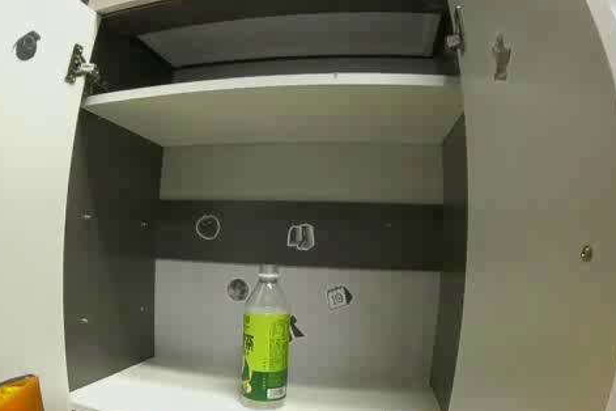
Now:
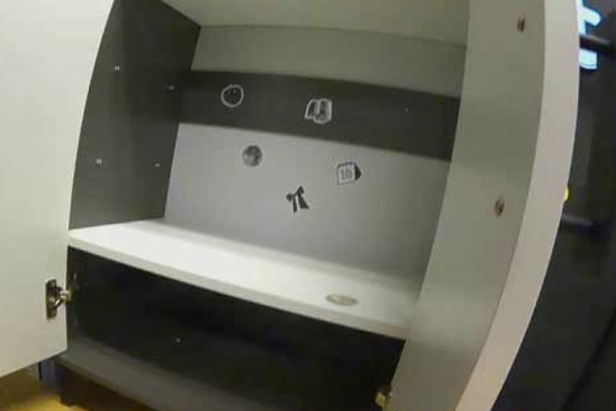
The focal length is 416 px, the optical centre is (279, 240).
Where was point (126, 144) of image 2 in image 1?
[106, 291]
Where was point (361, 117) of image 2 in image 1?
[345, 239]
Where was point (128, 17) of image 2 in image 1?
[91, 153]
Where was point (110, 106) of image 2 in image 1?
[86, 253]
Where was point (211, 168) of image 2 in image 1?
[196, 305]
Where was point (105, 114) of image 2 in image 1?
[82, 266]
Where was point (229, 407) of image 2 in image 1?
out of view
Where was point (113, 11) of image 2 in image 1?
[75, 148]
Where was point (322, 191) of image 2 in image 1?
[315, 318]
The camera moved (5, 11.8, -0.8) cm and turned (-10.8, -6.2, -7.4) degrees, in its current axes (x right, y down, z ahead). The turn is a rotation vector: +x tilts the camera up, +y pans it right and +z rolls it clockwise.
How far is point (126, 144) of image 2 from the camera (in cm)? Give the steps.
Same point in image 1: (106, 291)
Lens distortion: too large to triangulate
Depth by eye ≈ 61.0 cm
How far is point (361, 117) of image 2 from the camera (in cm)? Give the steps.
Same point in image 1: (345, 239)
Lens distortion: too large to triangulate
Depth by eye ≈ 62.6 cm
